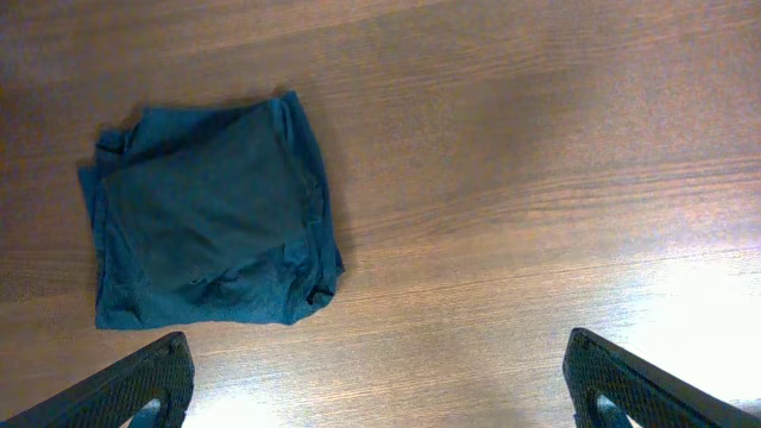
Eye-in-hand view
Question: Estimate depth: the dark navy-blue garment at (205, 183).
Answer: roughly 40.5 centimetres

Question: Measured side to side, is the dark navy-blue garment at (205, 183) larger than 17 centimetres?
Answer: yep

